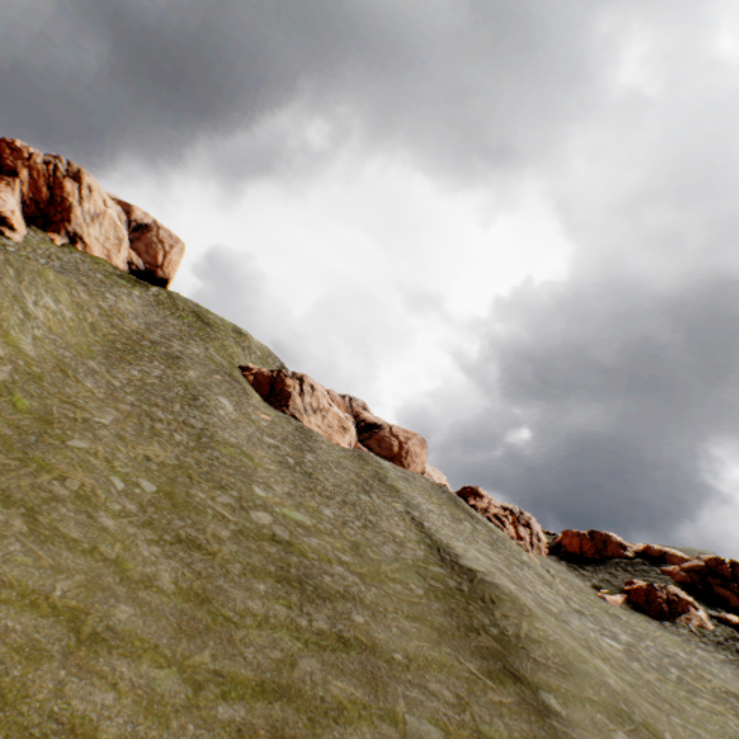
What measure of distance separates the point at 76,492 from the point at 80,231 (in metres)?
56.9

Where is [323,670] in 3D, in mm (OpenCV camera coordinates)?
(-1409, 9205, 14261)

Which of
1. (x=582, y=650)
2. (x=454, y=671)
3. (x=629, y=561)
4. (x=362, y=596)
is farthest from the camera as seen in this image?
(x=629, y=561)

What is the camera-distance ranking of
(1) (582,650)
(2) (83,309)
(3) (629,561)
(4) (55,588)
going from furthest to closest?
(3) (629,561)
(2) (83,309)
(1) (582,650)
(4) (55,588)

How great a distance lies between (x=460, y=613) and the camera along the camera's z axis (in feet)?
72.2

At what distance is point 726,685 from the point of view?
3134 cm

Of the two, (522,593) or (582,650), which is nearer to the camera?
(582,650)

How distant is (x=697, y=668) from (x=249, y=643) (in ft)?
113

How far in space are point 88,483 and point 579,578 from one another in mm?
50788

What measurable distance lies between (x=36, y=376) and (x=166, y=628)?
653 inches

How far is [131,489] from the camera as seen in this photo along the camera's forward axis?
20255 mm

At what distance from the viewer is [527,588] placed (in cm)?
3149

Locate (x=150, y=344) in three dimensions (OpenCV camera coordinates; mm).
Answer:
(-20438, -2170, 44636)

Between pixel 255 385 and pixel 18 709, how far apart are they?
48.1 metres

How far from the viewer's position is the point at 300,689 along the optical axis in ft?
42.7

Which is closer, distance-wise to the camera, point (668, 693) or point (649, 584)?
point (668, 693)

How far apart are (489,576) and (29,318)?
3023cm

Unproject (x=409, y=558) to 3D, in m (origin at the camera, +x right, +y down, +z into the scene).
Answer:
(2.26, 10.87, 27.08)

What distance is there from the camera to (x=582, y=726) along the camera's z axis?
1641cm

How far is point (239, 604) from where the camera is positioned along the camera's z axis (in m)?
16.1

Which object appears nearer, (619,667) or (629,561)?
(619,667)

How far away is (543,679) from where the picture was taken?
1840cm

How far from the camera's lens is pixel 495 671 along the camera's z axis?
57.9ft
